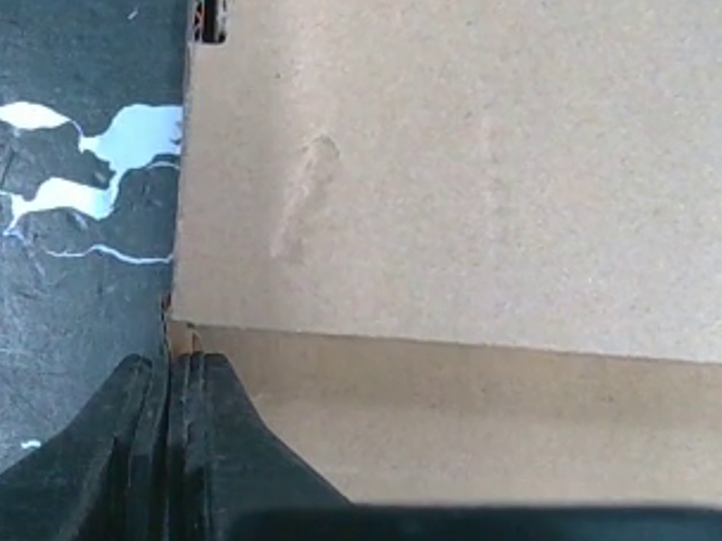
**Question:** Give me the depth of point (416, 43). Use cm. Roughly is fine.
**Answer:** I'd estimate 13 cm.

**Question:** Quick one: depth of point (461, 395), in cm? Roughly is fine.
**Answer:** Roughly 16 cm from the viewpoint.

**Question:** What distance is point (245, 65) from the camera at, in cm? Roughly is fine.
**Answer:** I'd say 13 cm.

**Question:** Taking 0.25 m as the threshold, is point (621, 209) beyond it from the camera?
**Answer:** no

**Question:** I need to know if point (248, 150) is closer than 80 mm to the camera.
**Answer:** no

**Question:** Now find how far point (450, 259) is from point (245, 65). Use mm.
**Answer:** It's about 40 mm.

